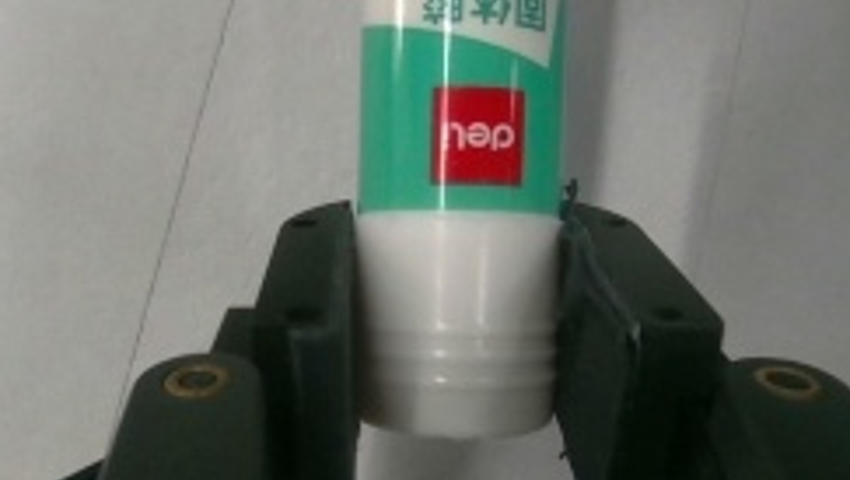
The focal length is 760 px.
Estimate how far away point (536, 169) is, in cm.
8.0
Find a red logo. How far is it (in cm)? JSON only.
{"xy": [477, 113], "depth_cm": 7.7}
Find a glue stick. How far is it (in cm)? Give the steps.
Location: (463, 12)
Endpoints: (362, 175), (558, 180)
Size in pixels = √((558 - 362)² + (180 - 175)²) = 196 px
Real size ≈ 2.1 cm
Distance from the camera = focal length × real size / size in pixels = 760 × 2.1 / 196 = 8.1 cm
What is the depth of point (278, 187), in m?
0.14
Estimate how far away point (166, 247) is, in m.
0.14
